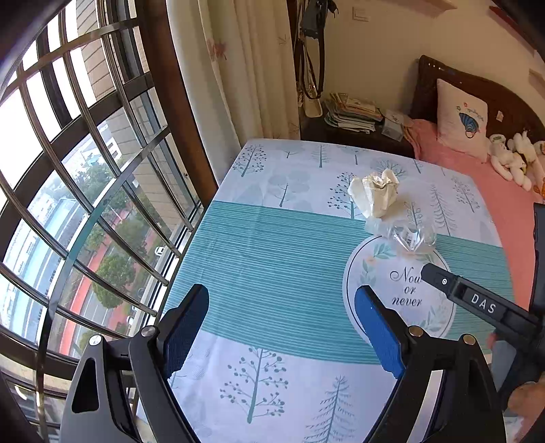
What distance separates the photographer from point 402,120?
3.046 feet

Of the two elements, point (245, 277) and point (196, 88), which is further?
point (196, 88)

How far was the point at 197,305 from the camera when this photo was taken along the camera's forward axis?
0.320 ft

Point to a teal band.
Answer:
(273, 266)

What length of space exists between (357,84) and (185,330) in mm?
1459

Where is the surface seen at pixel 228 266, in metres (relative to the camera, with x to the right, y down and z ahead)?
(-0.080, 0.056, 0.319)

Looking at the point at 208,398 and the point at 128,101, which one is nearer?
the point at 208,398

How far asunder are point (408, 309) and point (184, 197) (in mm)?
858

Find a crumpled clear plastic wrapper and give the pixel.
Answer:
(406, 237)

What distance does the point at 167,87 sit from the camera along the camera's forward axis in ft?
1.600

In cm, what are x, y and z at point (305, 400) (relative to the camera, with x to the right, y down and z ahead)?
(3.3, 20.8, 19.6)

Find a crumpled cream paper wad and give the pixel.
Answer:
(374, 196)

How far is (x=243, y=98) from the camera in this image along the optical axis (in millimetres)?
514

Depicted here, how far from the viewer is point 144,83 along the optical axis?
0.437m

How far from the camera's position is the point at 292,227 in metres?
0.357

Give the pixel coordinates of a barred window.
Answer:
[85, 170]

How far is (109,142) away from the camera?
41.2cm

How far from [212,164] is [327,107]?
78.5 centimetres

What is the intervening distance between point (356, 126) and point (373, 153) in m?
0.569

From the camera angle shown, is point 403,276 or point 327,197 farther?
point 327,197

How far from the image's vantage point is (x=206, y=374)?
220 mm
